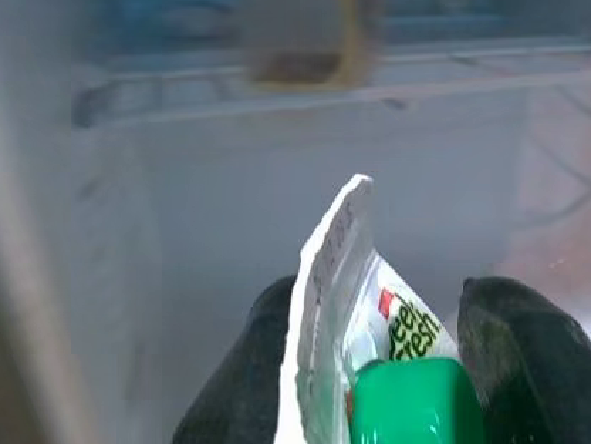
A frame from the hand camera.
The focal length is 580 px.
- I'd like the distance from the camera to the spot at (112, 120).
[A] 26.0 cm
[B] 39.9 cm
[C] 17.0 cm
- A
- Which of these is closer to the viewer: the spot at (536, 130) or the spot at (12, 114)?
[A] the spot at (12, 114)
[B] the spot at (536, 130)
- A
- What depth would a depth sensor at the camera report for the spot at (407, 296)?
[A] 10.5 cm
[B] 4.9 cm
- A
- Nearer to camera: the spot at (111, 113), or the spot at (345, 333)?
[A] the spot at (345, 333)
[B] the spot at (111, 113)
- A
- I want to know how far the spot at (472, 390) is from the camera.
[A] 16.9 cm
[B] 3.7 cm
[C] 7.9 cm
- C
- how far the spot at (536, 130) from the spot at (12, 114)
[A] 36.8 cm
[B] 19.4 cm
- A
